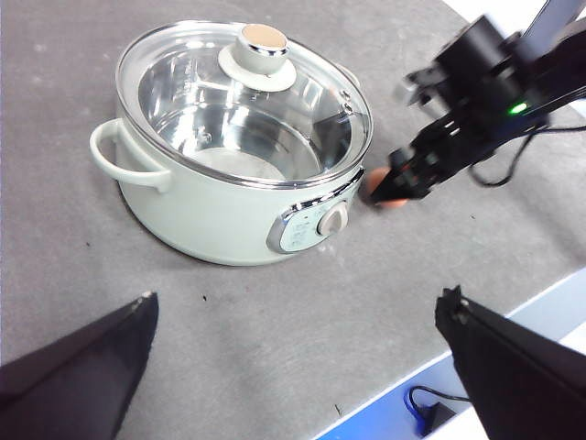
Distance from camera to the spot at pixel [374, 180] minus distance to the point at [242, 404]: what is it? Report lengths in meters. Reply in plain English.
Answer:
The distance from the camera to the spot at pixel [374, 180] exceeds that to the point at [242, 404] by 0.176 m.
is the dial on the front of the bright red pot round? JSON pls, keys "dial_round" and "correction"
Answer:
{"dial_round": true, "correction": "the pot is pale green, not bright red"}
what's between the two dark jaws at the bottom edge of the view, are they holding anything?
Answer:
nothing, they're open and empty
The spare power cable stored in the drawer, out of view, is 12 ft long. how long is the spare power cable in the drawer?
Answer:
The spare power cable is 12 ft long.
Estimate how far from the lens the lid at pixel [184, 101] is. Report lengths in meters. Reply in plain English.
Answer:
The lid at pixel [184, 101] has a depth from the camera of 0.450 m.
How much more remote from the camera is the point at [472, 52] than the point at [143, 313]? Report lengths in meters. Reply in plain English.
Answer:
The point at [472, 52] is more remote from the camera than the point at [143, 313] by 0.247 m.
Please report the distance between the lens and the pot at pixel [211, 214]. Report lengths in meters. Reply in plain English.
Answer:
Relative to the camera, the pot at pixel [211, 214] sits at a depth of 0.350 m.
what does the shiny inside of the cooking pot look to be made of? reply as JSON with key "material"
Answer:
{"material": "metal"}
